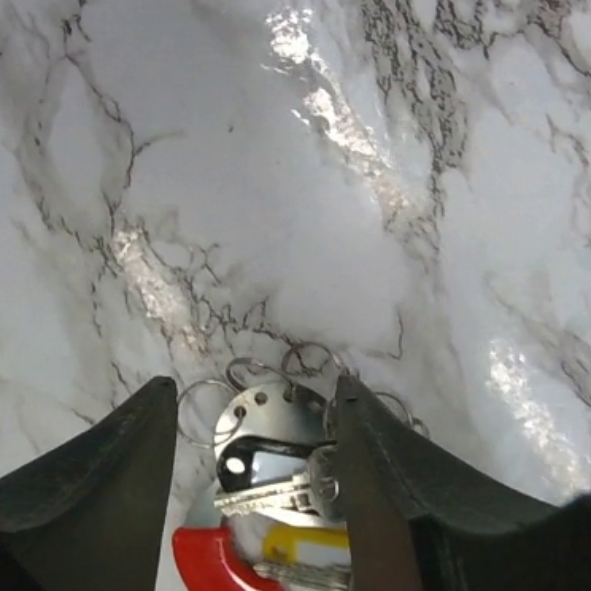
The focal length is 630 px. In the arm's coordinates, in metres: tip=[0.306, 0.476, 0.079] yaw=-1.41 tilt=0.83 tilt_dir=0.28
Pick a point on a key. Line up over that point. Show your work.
Key: at (332, 579)
Going straight down, the gripper lands at: (283, 359)
Error right in the picture ≈ 0.016 m
Error up in the picture ≈ -0.074 m
Picture right, in the arm's axes = (cos(yaw), sin(yaw)) = (cos(-1.41), sin(-1.41)) = (0.160, -0.987)
Picture up, in the arm's axes = (-sin(yaw), cos(yaw)) = (0.987, 0.160)
Move = error right × picture right + error up × picture up = 0.016 × (0.160, -0.987) + (-0.074) × (0.987, 0.160) = (-0.070, -0.028) m
Target = tip + move = (0.306, 0.476) + (-0.070, -0.028) = (0.236, 0.448) m
Distance to move = √((-0.070)² + (-0.028)²) = 0.075 m
Lined up before moving (within 0.02 m)? 0.075 ≥ 0.02, so no
